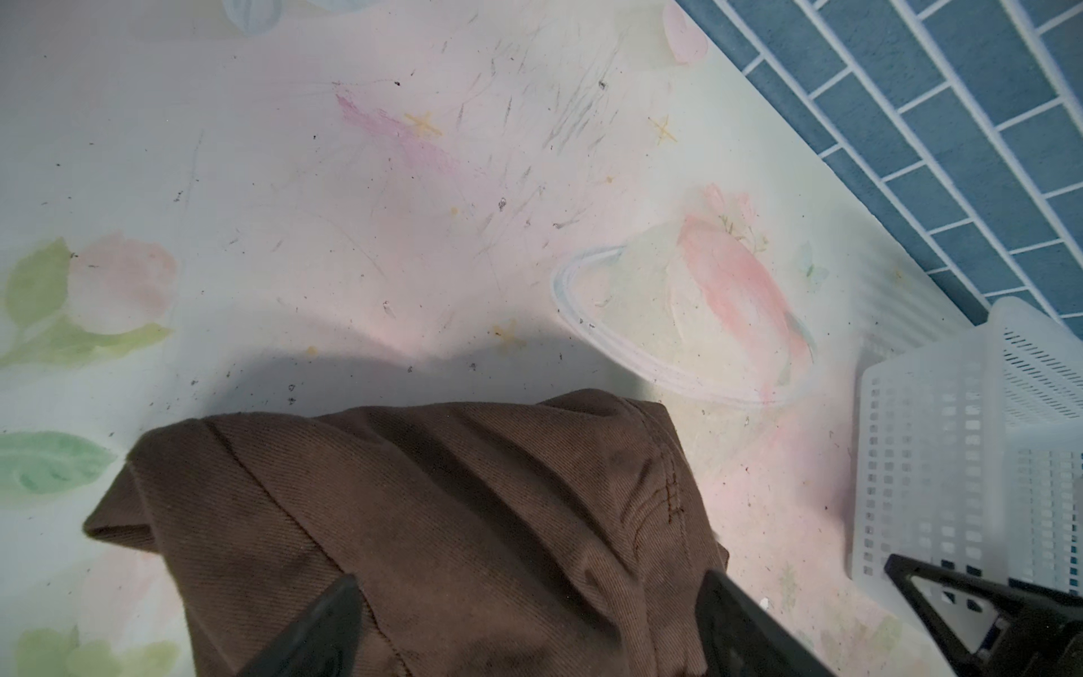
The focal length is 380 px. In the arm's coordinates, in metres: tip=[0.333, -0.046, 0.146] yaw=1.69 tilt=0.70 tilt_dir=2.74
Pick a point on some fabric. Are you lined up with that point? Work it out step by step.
Fabric: pixel (516, 527)
Going straight down, the gripper lands at: (460, 519)
Gap right in the image ~ 0.025 m
Gap up in the image ~ -0.006 m
Image right, in the arm's axes = (cos(yaw), sin(yaw)) = (cos(1.69), sin(1.69)) = (-0.119, 0.993)
Image up, in the arm's axes = (-sin(yaw), cos(yaw)) = (-0.993, -0.119)
Move = gap right * image right + gap up * image up = 0.025 * (-0.119, 0.993) + (-0.006) * (-0.993, -0.119) = (0.003, 0.026) m
Goal = tip + move = (0.333, -0.046) + (0.003, 0.026) = (0.336, -0.020) m
Distance to move = sqrt(0.003**2 + 0.026**2) = 0.026 m
Lined up (within 0.02 m)? 0.026 >= 0.02, so no
